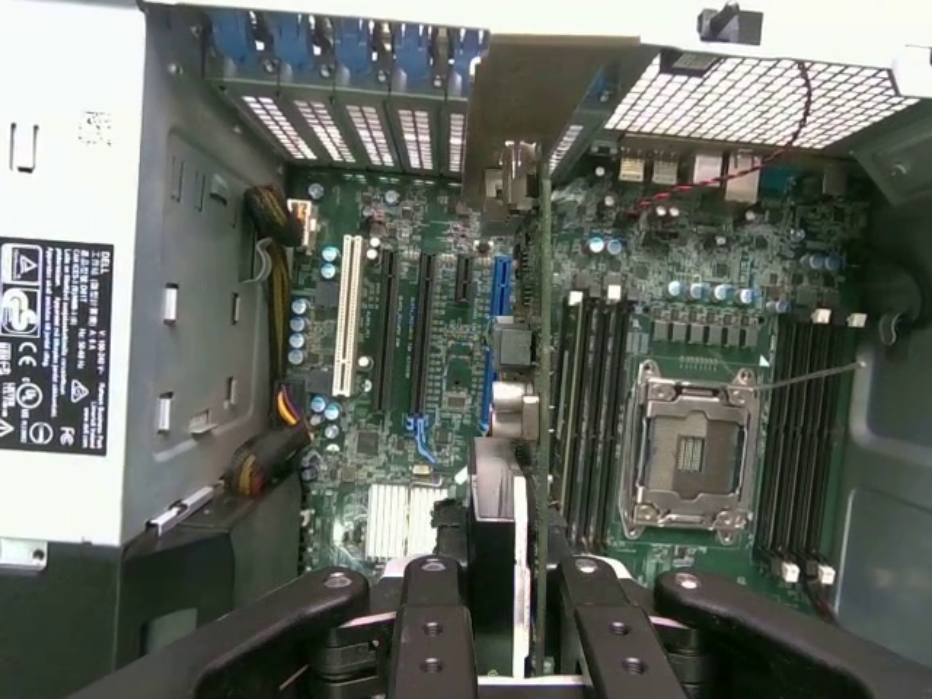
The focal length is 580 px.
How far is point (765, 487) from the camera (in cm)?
32.2
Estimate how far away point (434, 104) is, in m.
0.213
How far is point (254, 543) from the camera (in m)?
0.235
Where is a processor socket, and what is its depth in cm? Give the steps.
Position in the image: (690, 430)
Opposite edges: (683, 527), (694, 382)
Span in the image = √((694 - 683)² + (527 - 382)²) = 145 px
Physical span ≈ 8.3 cm
Depth = focal length × physical span / span in the image = 580 × 8.3 / 145 = 33.2 cm
